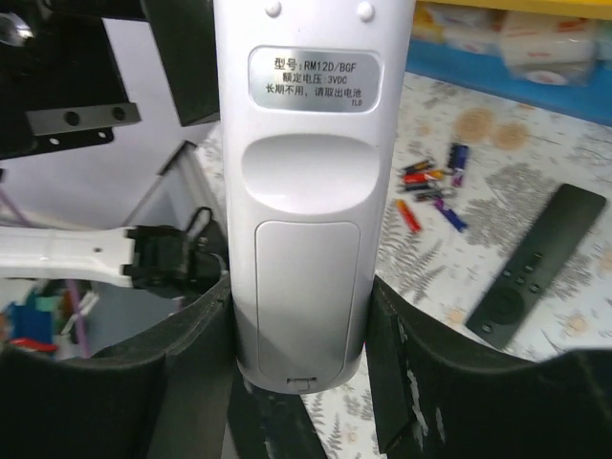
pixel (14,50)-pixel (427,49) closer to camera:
pixel (14,50)
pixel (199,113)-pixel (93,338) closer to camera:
pixel (199,113)
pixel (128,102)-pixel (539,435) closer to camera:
pixel (539,435)
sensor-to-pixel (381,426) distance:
4.1 in
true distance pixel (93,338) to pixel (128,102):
29.1 in
